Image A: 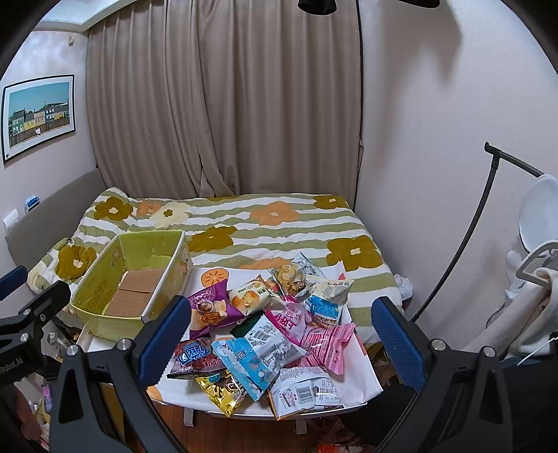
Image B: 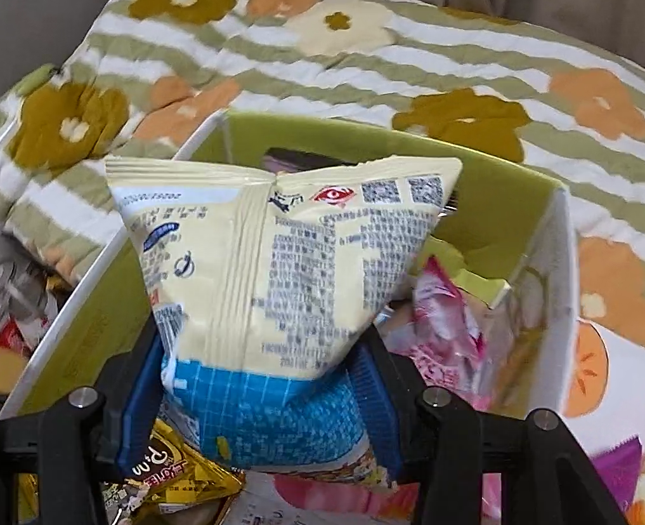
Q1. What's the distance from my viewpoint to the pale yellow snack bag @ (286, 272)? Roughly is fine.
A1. Roughly 3 inches

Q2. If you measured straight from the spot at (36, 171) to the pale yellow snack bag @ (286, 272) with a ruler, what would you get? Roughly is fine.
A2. Roughly 31 inches

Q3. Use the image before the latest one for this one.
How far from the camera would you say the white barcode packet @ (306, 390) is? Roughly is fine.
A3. Roughly 10 inches

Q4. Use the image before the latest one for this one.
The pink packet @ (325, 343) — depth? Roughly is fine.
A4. Roughly 13 inches

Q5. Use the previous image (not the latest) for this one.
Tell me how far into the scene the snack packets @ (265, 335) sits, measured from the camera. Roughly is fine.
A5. Roughly 12 inches

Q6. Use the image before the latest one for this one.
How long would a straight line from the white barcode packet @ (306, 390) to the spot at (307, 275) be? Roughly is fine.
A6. Roughly 11 inches

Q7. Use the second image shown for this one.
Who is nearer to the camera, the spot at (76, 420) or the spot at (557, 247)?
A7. The spot at (76, 420)

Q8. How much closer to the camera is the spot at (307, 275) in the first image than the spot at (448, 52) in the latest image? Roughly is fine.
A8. 12 inches

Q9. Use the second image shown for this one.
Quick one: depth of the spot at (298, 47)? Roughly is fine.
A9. Roughly 32 inches

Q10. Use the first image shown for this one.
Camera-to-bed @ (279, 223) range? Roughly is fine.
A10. Roughly 45 inches

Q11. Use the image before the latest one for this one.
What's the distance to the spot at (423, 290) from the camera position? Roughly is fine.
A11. Roughly 30 inches

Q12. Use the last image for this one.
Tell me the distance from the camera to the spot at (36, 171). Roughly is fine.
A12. Roughly 24 inches

